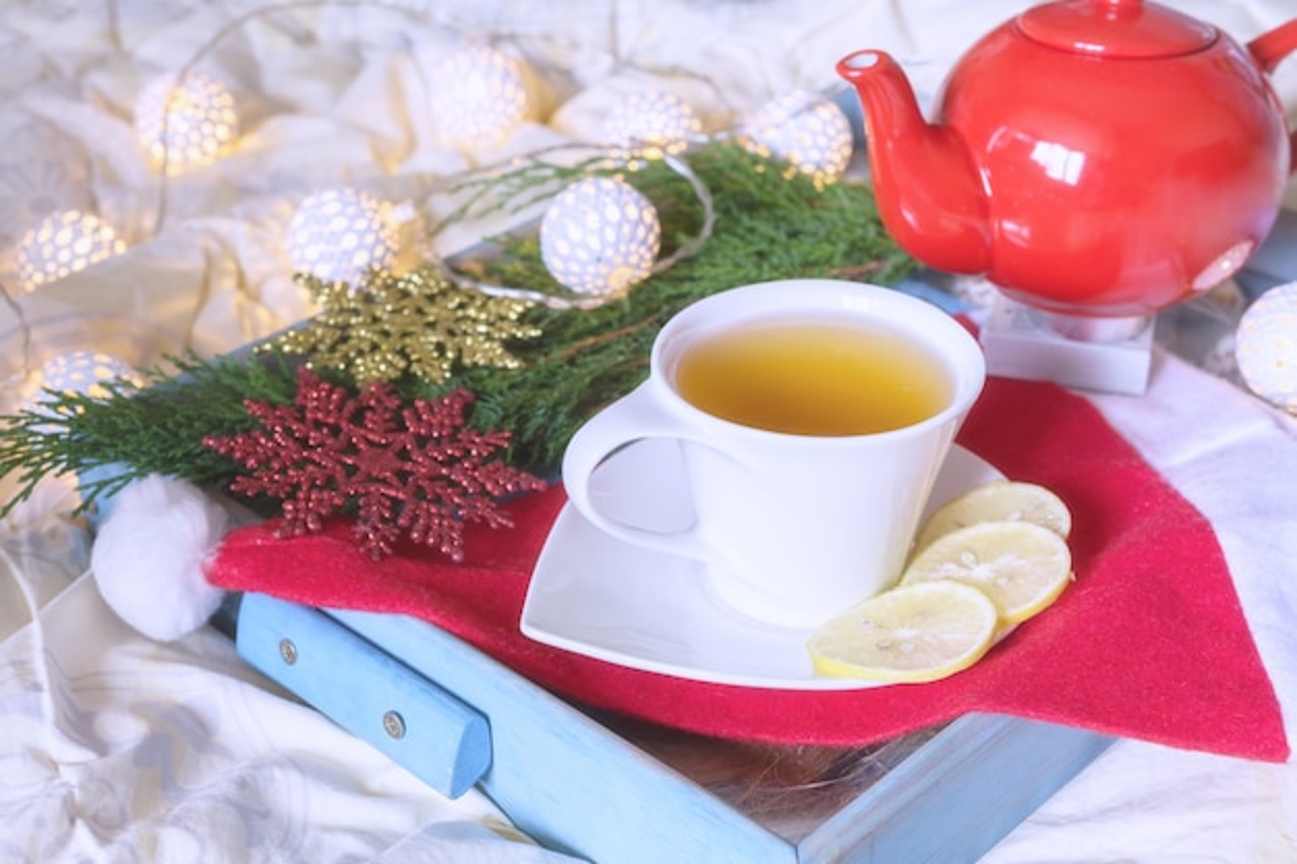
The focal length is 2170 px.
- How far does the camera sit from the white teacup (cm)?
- 54.2 centimetres
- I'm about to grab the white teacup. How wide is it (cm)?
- 8.9 centimetres
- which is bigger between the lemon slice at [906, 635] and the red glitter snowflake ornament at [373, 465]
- the red glitter snowflake ornament
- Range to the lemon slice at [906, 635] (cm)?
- 57.1 centimetres
